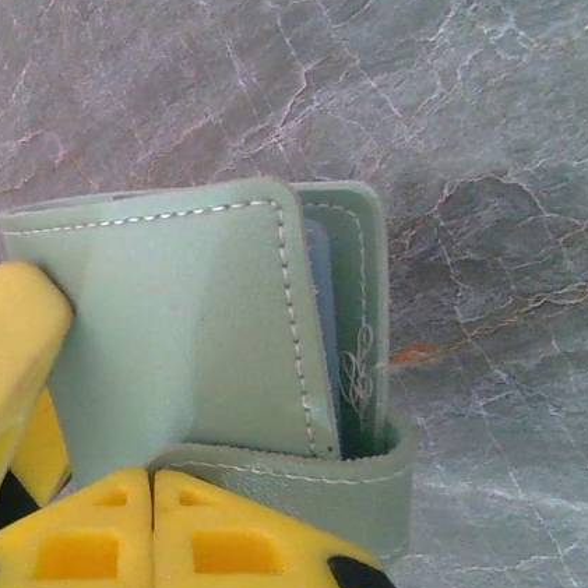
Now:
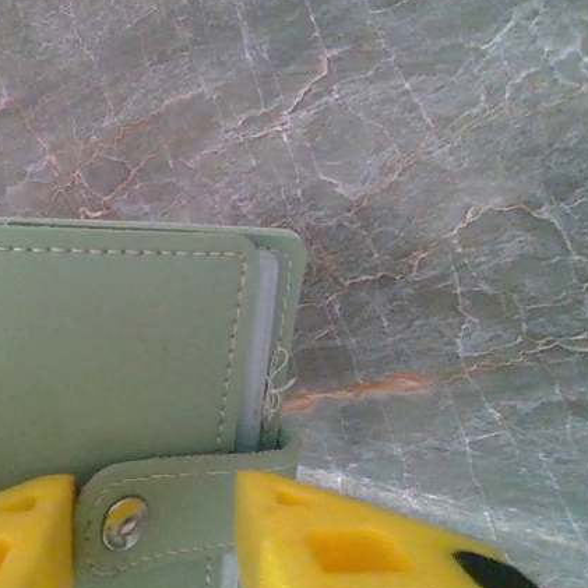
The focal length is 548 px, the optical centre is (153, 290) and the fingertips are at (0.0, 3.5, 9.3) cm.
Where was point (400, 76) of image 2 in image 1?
[366, 77]
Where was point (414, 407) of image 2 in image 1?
[428, 377]
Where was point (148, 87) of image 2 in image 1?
[168, 123]
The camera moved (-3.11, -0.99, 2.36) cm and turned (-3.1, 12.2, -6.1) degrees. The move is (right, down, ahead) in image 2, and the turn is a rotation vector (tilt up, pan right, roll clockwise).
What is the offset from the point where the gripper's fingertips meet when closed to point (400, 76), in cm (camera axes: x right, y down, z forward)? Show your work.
In image 1: (366, 77)
Lens distortion: small
Without the rotation = (366, 77) rotated by (3.1, -12.2, 6.1) degrees = (265, 73)
Shift in x = 265 − 400 = -135 px
Pixels from centre = 265 − 153 = 112 px
Depth = (focal length × move right − pixels from centre × move ahead) / shift = (548 × (-3.11) − 112 × 2.36) / (-135) = (-1704.28 − 264.32) / (-135) = -1968.6 / (-135) = 14.6 cm
Right of the camera = (x − centre x) × depth / focal length = (400 − 153) × 14.6 / 548 = 6.6 cm
Down from the camera = (y − centre y) × depth / focal length = (76 − 290) × 14.6 / 548 = -5.7 cm
From the fingertips = (right, down, depth) − fingertips = (6.6, -5.7, 14.6) − (0.0, 3.5, 9.3) = (6.6, -9.2, 5.3) cm
If I closed now, would that point be between the fingertips? no
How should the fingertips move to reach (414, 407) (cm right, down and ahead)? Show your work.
In image 1: (428, 377)
Lens distortion: small
Without the rotation = (428, 377) rotated by (3.1, -12.2, 6.1) degrees = (285, 362)
Shift in x = 285 − 414 = -129 px
Pixels from centre = 285 − 153 = 132 px
Depth = (focal length × move right − pixels from centre × move ahead) / shift = (548 × (-3.11) − 132 × 2.36) / (-129) = (-1704.28 − 311.52) / (-129) = -2015.8 / (-129) = 15.6 cm
Right of the camera = (x − centre x) × depth / focal length = (414 − 153) × 15.6 / 548 = 7.4 cm
Down from the camera = (y − centre y) × depth / focal length = (407 − 290) × 15.6 / 548 = 3.3 cm
From the fingertips = (right, down, depth) − fingertips = (7.4, 3.3, 15.6) − (0.0, 3.5, 9.3) = (7.4, -0.2, 6.3) cm
If I closed now, would that point be between the fingertips? no
